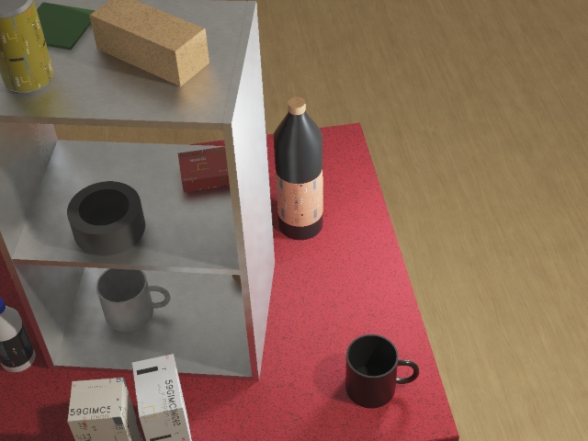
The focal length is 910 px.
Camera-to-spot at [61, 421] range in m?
1.51 m
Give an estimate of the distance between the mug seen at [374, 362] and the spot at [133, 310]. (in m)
0.43 m
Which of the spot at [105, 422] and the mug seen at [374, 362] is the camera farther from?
the mug seen at [374, 362]
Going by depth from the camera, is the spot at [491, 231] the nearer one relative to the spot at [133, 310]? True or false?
false
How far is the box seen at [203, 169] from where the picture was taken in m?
1.44 m
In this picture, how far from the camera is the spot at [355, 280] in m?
1.69 m
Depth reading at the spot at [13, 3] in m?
1.10 m
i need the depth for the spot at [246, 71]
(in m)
1.23 m
